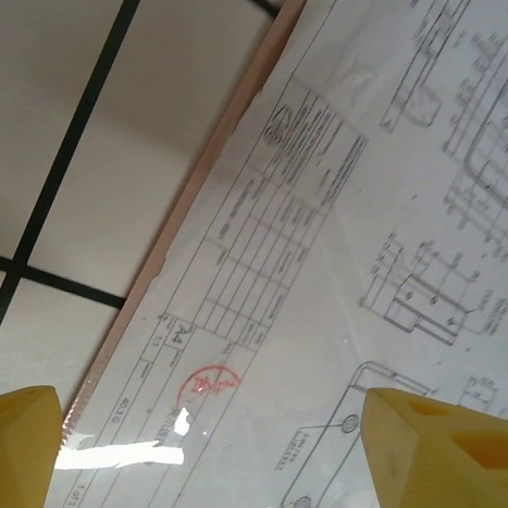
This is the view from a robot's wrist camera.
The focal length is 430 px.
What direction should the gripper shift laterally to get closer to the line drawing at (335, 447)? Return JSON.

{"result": "right"}

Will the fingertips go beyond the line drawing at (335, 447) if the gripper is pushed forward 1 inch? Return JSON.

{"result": false}

